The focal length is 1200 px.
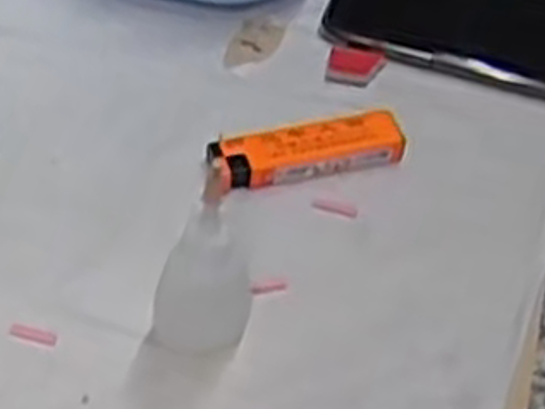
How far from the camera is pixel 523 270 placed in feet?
1.608

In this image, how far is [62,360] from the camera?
440mm

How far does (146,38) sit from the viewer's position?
1.828ft

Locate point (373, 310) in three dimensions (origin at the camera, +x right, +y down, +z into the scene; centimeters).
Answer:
(3.8, 4.0, 46.9)

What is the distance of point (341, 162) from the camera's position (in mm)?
508

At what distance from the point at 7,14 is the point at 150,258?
0.163m

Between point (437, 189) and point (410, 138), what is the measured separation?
0.085 ft

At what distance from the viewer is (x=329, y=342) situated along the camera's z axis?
456 millimetres

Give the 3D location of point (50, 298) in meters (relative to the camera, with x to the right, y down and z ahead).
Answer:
(-0.085, 0.036, 0.457)

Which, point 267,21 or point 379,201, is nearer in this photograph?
point 379,201

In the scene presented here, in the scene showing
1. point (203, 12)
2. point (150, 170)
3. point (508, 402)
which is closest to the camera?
point (508, 402)

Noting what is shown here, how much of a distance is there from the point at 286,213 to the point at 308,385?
84 millimetres

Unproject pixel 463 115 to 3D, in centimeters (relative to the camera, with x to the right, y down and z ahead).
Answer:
(8.3, -3.9, 54.2)

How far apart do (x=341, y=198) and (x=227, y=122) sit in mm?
61

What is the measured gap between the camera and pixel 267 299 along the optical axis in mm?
468

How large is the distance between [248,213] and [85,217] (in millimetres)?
67

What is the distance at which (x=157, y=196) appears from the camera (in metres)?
0.495

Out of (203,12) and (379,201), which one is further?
(203,12)

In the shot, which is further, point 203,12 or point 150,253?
point 203,12

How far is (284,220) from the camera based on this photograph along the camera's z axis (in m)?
0.493

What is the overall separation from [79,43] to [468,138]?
18.0cm

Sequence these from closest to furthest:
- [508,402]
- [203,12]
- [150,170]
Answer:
[508,402]
[150,170]
[203,12]

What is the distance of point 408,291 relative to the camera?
476mm
